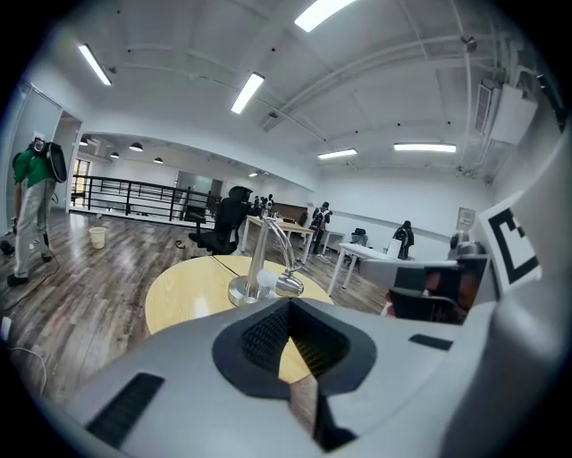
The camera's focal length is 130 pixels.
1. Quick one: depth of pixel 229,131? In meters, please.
That's 3.215 m.
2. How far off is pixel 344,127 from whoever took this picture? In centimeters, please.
It's about 278.8 cm away.
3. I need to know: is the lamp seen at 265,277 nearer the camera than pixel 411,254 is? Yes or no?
yes
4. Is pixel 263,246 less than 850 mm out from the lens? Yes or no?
yes
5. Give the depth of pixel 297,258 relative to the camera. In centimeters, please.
About 300.1 cm from the camera.
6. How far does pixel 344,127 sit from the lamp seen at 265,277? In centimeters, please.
It's about 393.8 cm.
